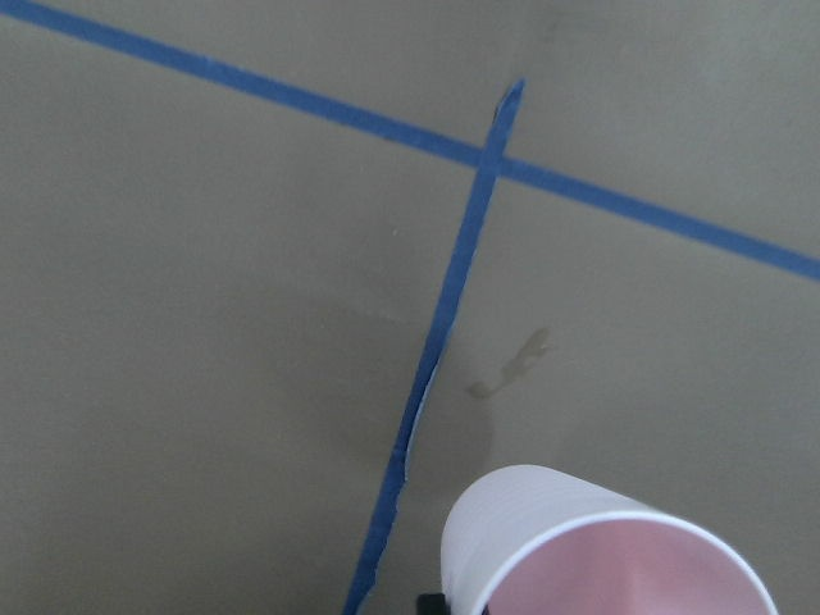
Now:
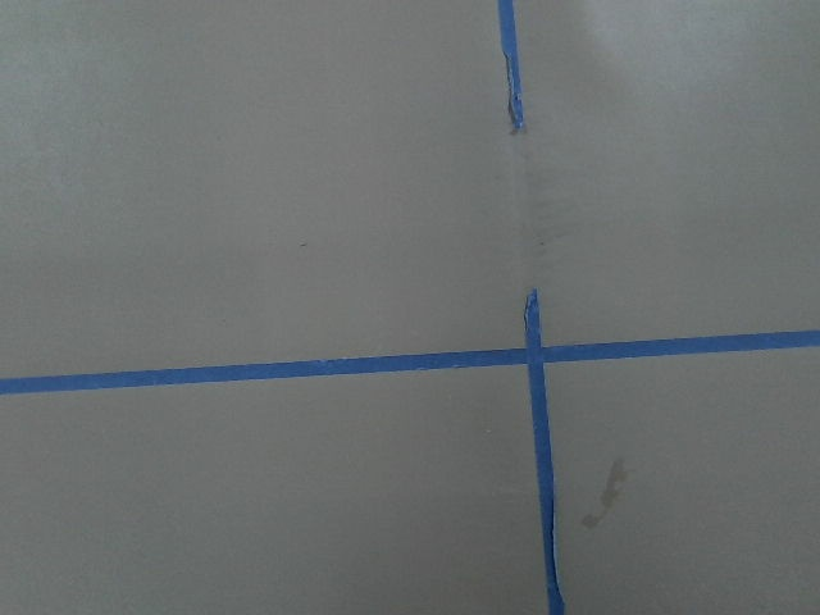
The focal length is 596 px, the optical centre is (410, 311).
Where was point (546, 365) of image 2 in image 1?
[500, 180]
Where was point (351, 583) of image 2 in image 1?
[137, 358]
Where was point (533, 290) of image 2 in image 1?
[521, 80]
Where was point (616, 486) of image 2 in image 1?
[528, 360]
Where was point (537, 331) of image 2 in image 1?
[505, 133]
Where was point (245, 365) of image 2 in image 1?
[104, 24]
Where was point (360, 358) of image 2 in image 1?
[264, 76]
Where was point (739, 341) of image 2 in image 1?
[744, 243]
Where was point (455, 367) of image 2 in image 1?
[383, 136]
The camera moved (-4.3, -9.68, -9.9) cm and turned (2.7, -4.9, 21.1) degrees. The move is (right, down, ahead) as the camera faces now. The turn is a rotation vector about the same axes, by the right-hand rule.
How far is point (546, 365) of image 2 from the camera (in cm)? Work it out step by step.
In image 1: (500, 180)
Lens distortion: small
With the camera's turn undone = (500, 180) rotated by (-2.7, 4.9, -21.1) degrees = (502, 174)
Disparity in y = 174 - 365 = -191 px
Pixels from centre = 174 - 311 = -137 px
Depth = (focal length · move down - pixels from centre · move ahead) / disparity = (596 · (-9.68) - (-137) · (-9.9)) / (-191) = (-5769.28 - 1356.3) / (-191) = -7125.58 / (-191) = 37.3 cm
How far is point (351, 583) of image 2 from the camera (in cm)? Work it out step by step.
In image 1: (137, 358)
Lens distortion: small
With the camera's turn undone = (137, 358) rotated by (-2.7, 4.9, -21.1) degrees = (232, 468)
Disparity in x = 232 - 351 = -119 px
Pixels from centre = 232 - 410 = -178 px
Depth = (focal length · move right - pixels from centre · move ahead) / disparity = (596 · (-4.3) - (-178) · (-9.9)) / (-119) = (-2562.8 - 1762.2) / (-119) = -4325 / (-119) = 36.3 cm
